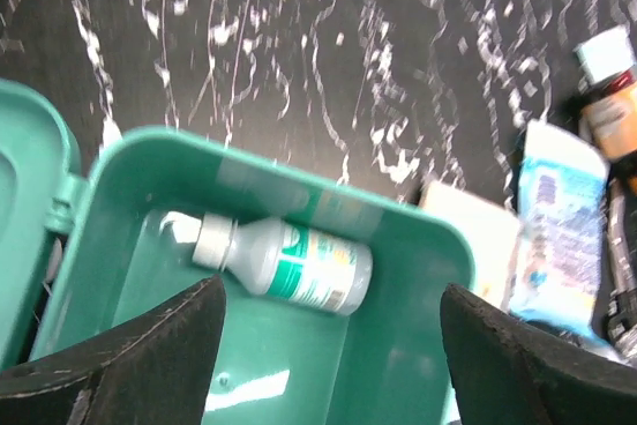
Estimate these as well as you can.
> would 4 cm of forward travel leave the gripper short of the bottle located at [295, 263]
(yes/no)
Yes
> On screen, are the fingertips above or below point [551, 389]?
Above
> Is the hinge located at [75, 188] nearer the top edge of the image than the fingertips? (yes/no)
Yes
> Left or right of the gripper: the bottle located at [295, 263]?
Left
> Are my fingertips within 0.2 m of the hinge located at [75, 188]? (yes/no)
Yes
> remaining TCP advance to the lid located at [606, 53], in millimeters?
296 mm
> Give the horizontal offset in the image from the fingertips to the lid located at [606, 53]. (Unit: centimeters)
Right by 23.8 cm
